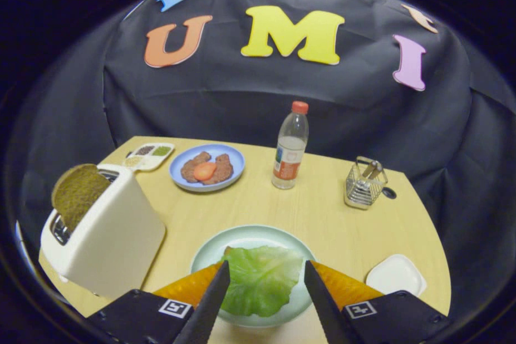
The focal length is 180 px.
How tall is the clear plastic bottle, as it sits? The clear plastic bottle stands 0.23 m high.
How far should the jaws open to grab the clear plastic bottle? The real width of the clear plastic bottle is roughly 0.06 m.
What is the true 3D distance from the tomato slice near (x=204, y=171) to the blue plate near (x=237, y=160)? Going straight from the tomato slice near (x=204, y=171) to the blue plate near (x=237, y=160) covers 0.11 m.
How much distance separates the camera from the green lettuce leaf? From the lens, the green lettuce leaf is about 0.23 m away.
